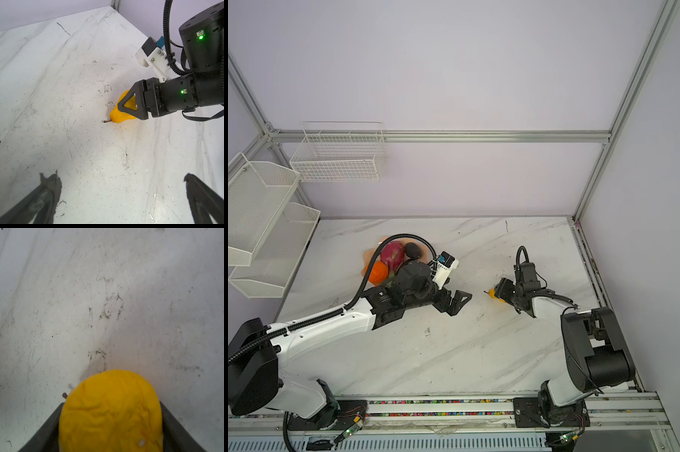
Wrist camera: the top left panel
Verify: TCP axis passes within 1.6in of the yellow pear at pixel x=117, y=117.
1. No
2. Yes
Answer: 1.
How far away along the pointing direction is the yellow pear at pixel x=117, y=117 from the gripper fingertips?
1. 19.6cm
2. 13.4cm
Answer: 1.
